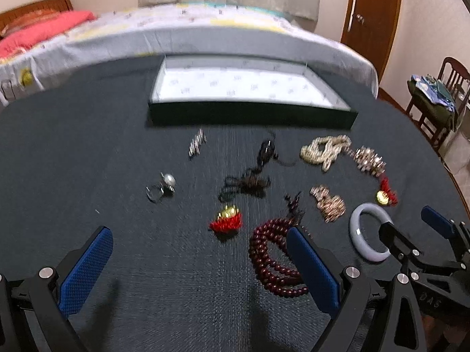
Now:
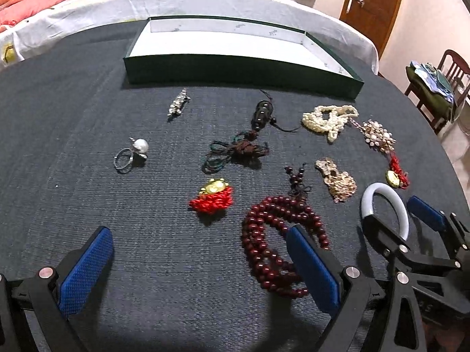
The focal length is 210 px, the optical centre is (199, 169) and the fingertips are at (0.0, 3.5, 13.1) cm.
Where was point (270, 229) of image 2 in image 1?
[272, 244]
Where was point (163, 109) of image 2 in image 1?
[184, 148]
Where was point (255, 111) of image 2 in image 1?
[260, 149]
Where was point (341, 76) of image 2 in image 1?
[336, 111]
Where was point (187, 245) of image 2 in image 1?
[207, 257]
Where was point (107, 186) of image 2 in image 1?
[142, 212]
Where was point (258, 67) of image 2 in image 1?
[263, 109]
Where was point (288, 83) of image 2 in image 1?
[290, 120]
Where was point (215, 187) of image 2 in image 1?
[229, 212]
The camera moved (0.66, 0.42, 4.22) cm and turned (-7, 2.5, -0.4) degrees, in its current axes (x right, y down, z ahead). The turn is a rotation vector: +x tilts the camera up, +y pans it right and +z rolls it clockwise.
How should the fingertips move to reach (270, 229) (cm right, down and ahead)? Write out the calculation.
Same point in image 1: (272, 244)
Lens distortion: too large to triangulate
Depth ≈ 12.9 cm
Right of the camera ≈ 4.7 cm
Down from the camera ≈ 4.0 cm
Offset = (right, down, depth) - fingertips = (4.7, 4.0, 12.9) - (0.0, 3.5, 13.1) = (4.7, 0.5, -0.2) cm
If I closed now, would that point be between the fingertips? maybe
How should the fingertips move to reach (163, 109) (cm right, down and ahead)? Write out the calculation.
Same point in image 1: (184, 148)
Lens distortion: small
Corrected for the turn = (184, 148) rotated by (7, -2.5, 0.4) degrees = (175, 121)
Shift in x = 175 - 163 = 12 px
Pixels from centre = 175 - 199 = -24 px
Depth = (focal length · move right - pixels from centre · move ahead) / shift = (210 · 0.66 - (-24) · 4.22) / 12 = (138.6 - (-101.28)) / 12 = 239.88 / 12 = 20.0 cm
Right of the camera ≈ -3.7 cm
Down from the camera ≈ -6.0 cm
Offset = (right, down, depth) - fingertips = (-3.7, -6.0, 20.0) - (0.0, 3.5, 13.1) = (-3.7, -9.5, 6.9) cm
If I closed now, would that point be between the fingertips? no
